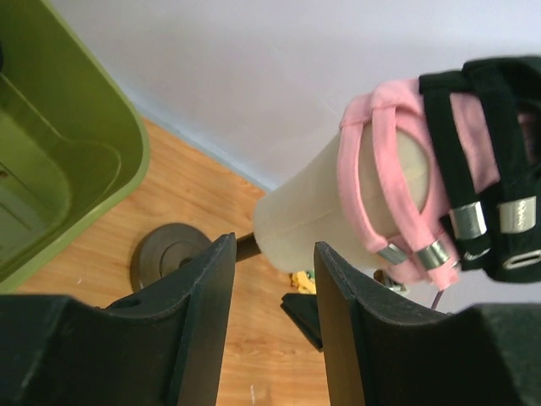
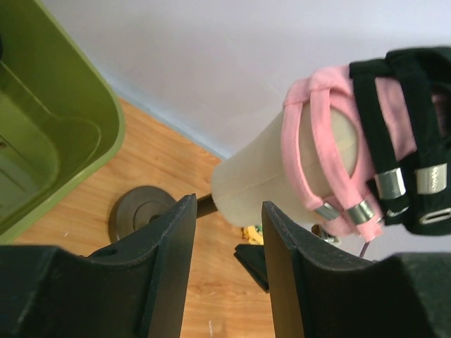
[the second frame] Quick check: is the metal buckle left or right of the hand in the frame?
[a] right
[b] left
[a]

